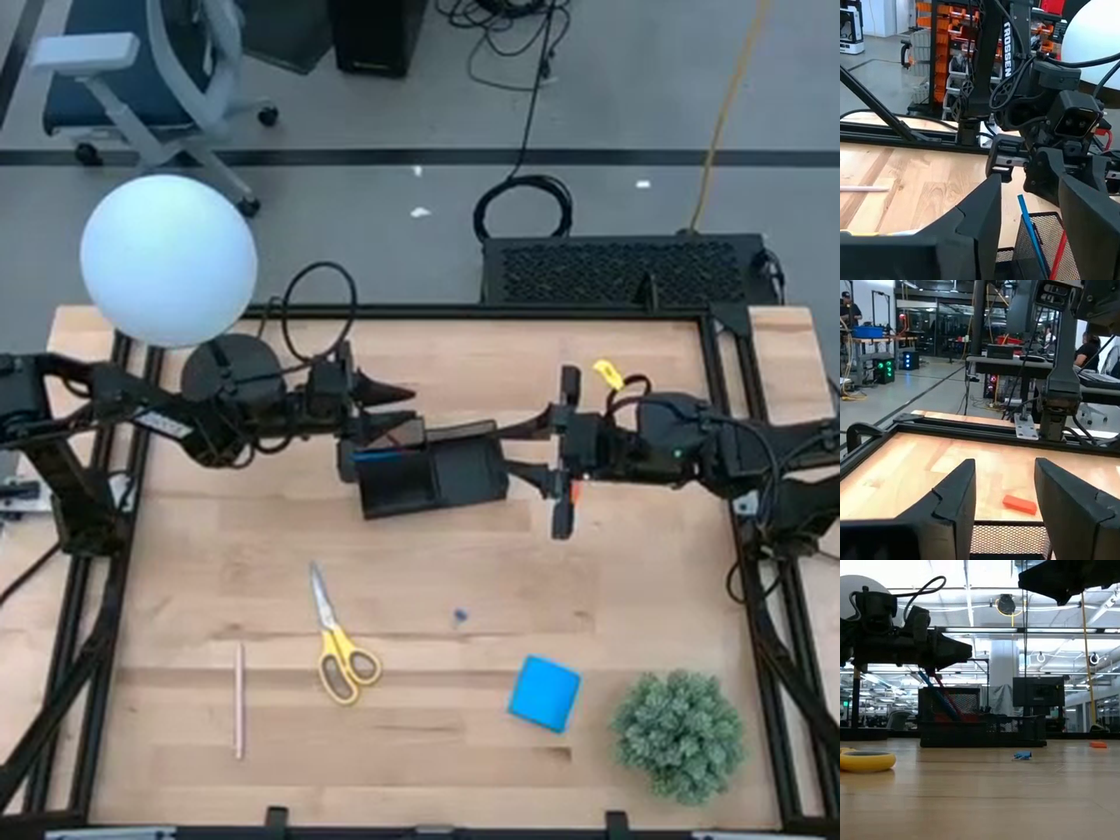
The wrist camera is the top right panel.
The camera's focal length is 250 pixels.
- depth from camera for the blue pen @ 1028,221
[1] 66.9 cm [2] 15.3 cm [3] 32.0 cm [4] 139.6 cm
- [3] 32.0 cm
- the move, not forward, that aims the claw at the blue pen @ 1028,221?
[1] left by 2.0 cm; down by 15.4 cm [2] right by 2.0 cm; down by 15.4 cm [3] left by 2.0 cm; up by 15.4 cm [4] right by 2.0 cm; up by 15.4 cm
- [2] right by 2.0 cm; down by 15.4 cm
